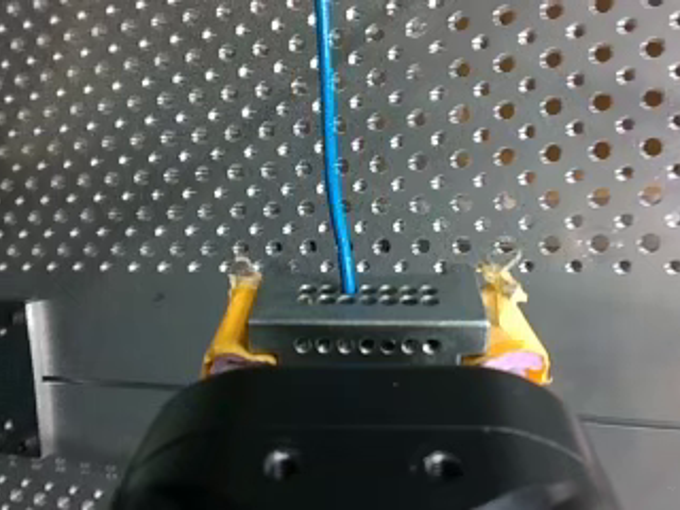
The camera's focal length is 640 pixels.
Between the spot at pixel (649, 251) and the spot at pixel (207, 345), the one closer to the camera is the spot at pixel (649, 251).
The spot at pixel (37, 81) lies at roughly 0.392 meters from the camera.
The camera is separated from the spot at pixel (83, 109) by 0.387 meters.
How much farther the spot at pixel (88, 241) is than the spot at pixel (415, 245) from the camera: 0.063 meters.
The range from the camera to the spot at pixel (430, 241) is 0.324 meters.
